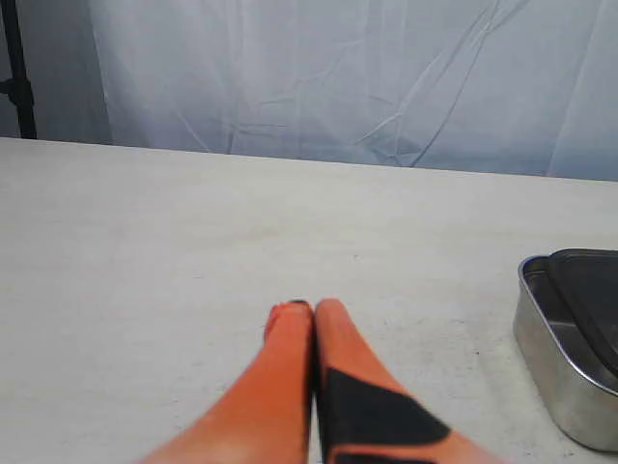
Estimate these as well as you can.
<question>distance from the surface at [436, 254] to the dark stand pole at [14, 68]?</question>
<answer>approximately 61.6 cm</answer>
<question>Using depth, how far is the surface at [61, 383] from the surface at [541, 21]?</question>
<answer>approximately 67.7 cm</answer>
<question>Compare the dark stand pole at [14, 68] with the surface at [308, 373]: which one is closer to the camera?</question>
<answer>the surface at [308, 373]</answer>
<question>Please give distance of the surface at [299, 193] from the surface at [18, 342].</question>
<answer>approximately 33.4 cm</answer>
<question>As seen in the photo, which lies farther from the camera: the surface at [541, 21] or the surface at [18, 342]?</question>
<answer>the surface at [541, 21]</answer>
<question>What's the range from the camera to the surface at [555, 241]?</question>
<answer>approximately 53.4 cm</answer>
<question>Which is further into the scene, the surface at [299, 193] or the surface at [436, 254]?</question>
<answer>the surface at [299, 193]</answer>
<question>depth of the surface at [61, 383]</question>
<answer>approximately 32.7 cm</answer>
